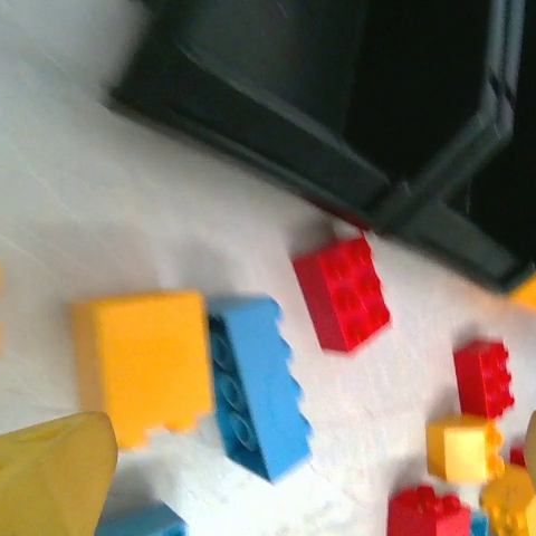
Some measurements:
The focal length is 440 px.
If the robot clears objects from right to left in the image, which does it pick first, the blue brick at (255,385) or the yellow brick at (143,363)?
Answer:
The blue brick.
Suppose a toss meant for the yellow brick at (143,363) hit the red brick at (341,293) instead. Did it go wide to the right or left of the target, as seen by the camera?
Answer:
Right.
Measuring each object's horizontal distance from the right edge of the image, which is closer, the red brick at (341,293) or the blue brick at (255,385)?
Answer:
The red brick.
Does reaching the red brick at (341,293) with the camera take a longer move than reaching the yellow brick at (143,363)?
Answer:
Yes.
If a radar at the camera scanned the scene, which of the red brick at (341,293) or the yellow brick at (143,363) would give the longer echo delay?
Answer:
The red brick.
